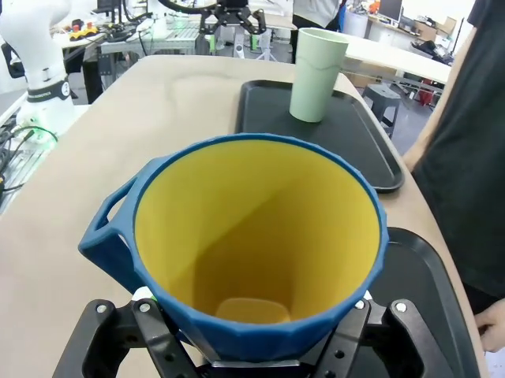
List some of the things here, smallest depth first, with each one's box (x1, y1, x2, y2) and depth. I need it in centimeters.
- black tray: [350, 228, 480, 378], 28.9 cm
- light green cup: [290, 28, 348, 123], 41.7 cm
- black tray: [236, 80, 404, 193], 50.8 cm
- gray plastic stool: [362, 84, 401, 138], 221.0 cm
- cardboard box: [436, 17, 457, 35], 301.4 cm
- cardboard box: [415, 20, 436, 41], 325.8 cm

